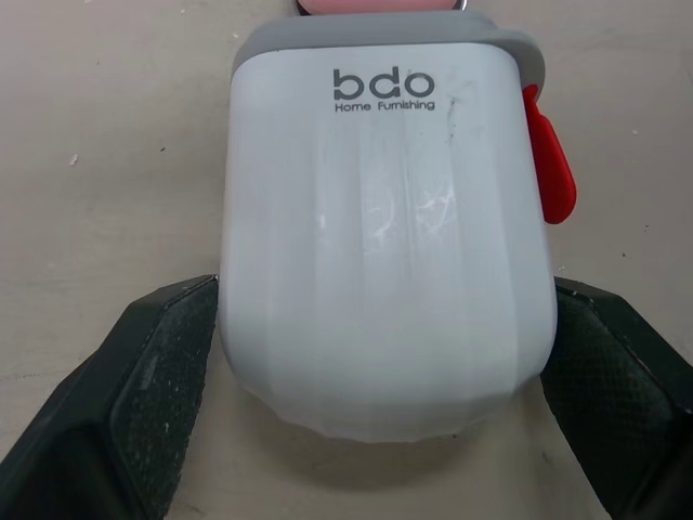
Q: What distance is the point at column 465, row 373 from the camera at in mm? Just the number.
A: 70
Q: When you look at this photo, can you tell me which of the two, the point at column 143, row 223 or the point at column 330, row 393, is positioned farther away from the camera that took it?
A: point at column 143, row 223
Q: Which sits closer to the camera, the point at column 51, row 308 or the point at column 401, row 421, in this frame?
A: point at column 401, row 421
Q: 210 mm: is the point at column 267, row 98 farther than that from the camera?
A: no
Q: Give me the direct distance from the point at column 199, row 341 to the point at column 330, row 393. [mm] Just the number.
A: 31
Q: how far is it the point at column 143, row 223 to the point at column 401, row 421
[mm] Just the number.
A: 95
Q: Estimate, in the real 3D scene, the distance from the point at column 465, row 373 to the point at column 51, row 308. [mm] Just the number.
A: 111
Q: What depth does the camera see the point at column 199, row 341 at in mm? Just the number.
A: 85
